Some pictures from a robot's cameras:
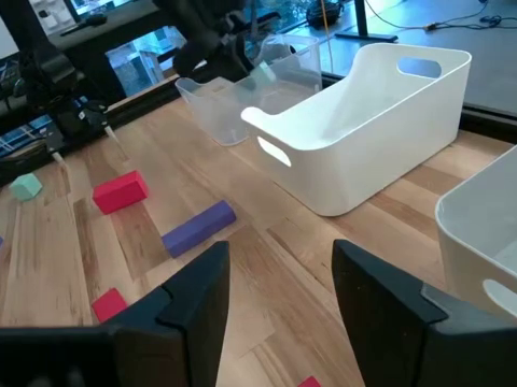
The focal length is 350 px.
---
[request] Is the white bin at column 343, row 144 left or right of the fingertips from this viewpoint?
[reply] right
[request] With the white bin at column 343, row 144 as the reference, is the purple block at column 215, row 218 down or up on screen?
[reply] down
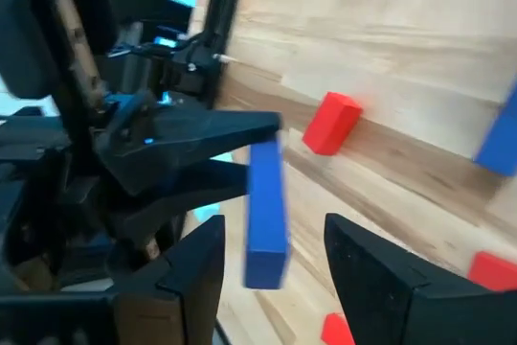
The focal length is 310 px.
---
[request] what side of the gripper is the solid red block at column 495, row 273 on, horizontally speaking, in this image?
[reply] right
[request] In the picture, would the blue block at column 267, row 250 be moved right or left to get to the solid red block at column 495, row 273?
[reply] right
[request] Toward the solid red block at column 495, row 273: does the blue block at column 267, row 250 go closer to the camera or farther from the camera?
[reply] farther
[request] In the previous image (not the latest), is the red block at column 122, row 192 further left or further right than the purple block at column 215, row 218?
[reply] left
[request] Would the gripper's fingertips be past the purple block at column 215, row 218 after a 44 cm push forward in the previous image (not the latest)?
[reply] yes
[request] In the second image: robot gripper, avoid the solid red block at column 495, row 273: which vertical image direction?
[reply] up
